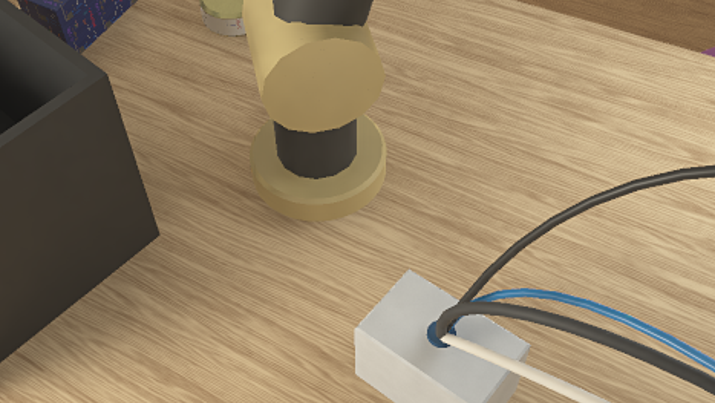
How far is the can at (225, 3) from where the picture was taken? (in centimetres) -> Roughly 98.5 cm.
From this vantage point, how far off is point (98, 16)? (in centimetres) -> Roughly 99.0 cm.
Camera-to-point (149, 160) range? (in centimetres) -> Roughly 88.0 cm.
